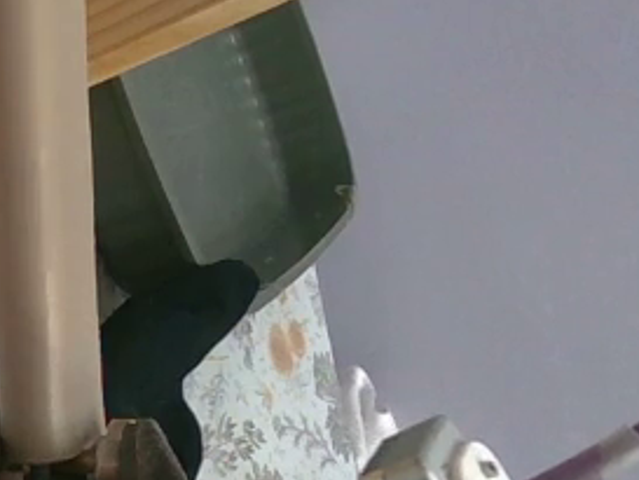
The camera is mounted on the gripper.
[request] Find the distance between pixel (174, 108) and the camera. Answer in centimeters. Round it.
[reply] 68cm.
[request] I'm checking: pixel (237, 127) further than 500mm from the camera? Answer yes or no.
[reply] Yes.
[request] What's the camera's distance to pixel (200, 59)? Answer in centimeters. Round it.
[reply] 75cm.
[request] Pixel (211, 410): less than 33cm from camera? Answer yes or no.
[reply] No.
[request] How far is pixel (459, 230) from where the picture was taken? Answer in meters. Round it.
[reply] 0.91m.
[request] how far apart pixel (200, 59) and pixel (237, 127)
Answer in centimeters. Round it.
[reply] 6cm.
